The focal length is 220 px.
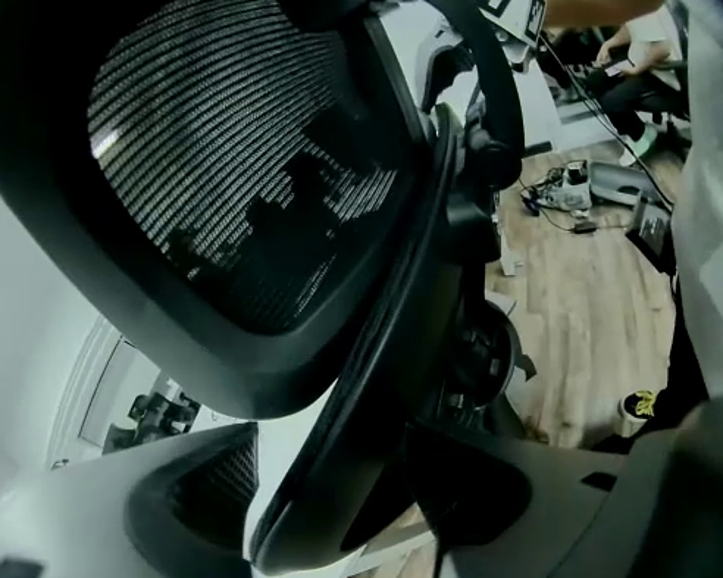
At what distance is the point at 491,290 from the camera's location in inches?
47.47

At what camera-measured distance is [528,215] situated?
1.303 metres

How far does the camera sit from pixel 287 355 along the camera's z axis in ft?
0.334

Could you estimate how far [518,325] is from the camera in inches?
38.81

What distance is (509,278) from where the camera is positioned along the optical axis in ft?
3.835
